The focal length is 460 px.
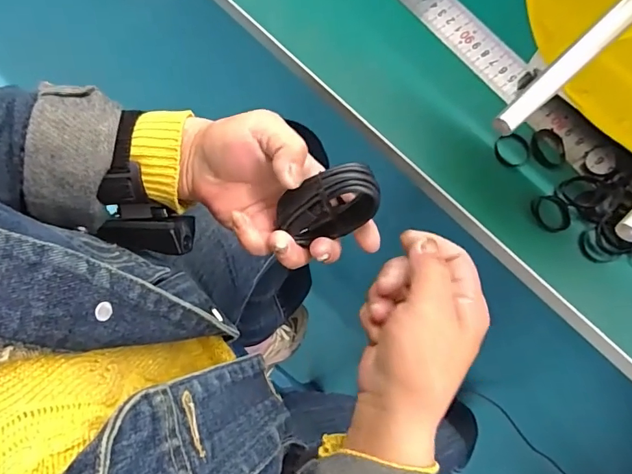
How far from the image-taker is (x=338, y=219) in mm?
298

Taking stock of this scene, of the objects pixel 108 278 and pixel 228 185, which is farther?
pixel 228 185

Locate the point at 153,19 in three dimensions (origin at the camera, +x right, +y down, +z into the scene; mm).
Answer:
(-701, -934, 1937)

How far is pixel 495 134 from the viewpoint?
0.354 m

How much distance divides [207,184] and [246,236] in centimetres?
4.5

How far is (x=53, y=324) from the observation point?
6.44 inches

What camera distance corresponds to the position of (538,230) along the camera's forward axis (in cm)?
34.3

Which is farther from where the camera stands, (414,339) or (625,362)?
(625,362)

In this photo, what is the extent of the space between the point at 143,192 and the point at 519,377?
3.008ft

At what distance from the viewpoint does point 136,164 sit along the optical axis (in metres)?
0.296

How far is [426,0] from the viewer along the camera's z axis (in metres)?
0.388

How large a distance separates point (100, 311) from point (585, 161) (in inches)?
13.67

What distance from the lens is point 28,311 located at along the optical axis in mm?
156

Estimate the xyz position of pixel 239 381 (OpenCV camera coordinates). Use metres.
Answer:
(-0.045, 0.084, 0.261)

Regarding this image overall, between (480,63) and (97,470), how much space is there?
37.4 centimetres

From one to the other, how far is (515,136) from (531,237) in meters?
0.076

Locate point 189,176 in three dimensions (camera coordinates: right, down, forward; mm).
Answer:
(-85, -40, 301)

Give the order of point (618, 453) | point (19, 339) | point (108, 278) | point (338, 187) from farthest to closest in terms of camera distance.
point (618, 453) > point (338, 187) > point (108, 278) > point (19, 339)

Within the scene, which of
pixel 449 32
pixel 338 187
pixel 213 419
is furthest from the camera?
pixel 449 32

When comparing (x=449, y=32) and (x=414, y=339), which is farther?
(x=449, y=32)

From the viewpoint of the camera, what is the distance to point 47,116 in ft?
0.923

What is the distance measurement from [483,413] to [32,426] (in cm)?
102.8

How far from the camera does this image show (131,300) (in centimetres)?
20.0
